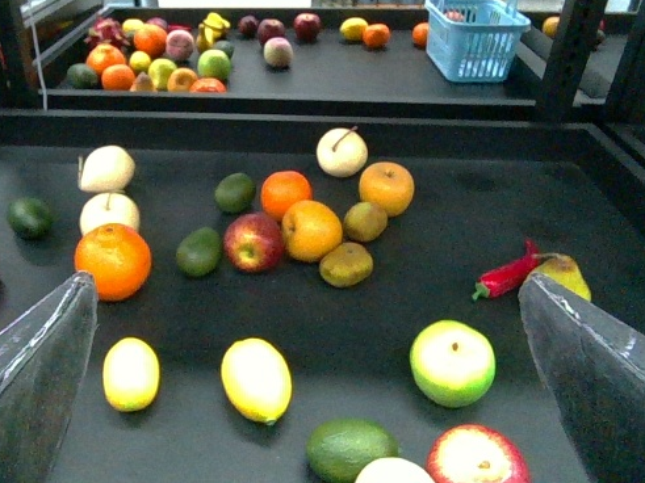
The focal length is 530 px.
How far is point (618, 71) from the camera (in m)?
1.004
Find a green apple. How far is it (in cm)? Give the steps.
Pixel: (452, 362)
Edge pixels: (433, 401), (470, 327)
Span in the image = √((470 − 433)² + (401 − 327)²) = 83 px
Actual span ≈ 8.5 cm
Depth = focal length × actual span ÷ span in the image = 530 × 8.5 ÷ 83 = 54.3 cm
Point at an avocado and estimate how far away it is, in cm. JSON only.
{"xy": [351, 448], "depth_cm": 46.4}
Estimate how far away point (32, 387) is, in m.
0.077
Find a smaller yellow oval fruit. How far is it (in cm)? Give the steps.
Pixel: (132, 372)
Edge pixels: (131, 337), (131, 412)
Span in the image = 412 − 337 = 75 px
Actual span ≈ 7.5 cm
Depth = focal length × actual span ÷ span in the image = 530 × 7.5 ÷ 75 = 53.0 cm
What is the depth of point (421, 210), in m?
0.853
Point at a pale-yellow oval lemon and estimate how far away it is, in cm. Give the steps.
Pixel: (256, 379)
Edge pixels: (227, 350), (286, 410)
Span in the image = √((286 − 227)² + (410 − 350)²) = 84 px
Actual span ≈ 8.5 cm
Depth = focal length × actual span ÷ span in the image = 530 × 8.5 ÷ 84 = 53.6 cm
